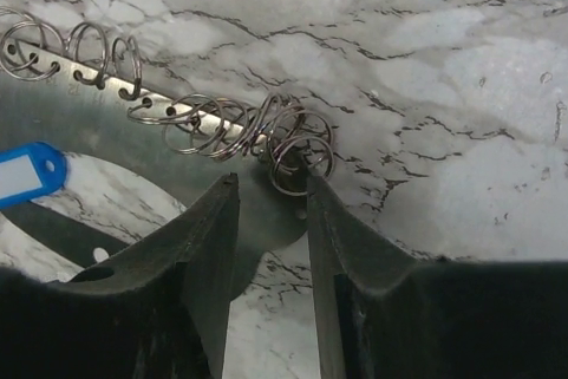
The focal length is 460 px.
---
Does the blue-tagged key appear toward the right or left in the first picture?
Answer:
left
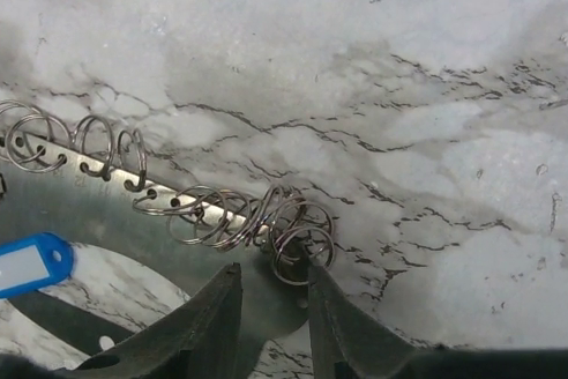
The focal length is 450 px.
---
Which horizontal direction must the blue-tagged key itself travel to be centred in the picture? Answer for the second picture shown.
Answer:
right
